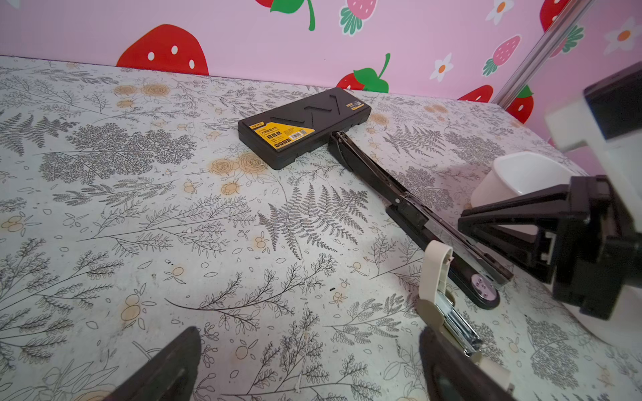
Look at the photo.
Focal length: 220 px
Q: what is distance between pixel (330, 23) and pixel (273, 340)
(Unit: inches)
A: ~21.1 inches
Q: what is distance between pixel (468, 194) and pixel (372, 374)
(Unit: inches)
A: ~12.4 inches
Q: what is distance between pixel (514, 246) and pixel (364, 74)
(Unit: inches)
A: ~19.1 inches
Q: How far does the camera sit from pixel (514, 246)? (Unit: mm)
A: ~214 millimetres
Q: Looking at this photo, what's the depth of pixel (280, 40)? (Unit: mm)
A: ~459 millimetres
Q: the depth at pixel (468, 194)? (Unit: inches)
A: ~14.5 inches
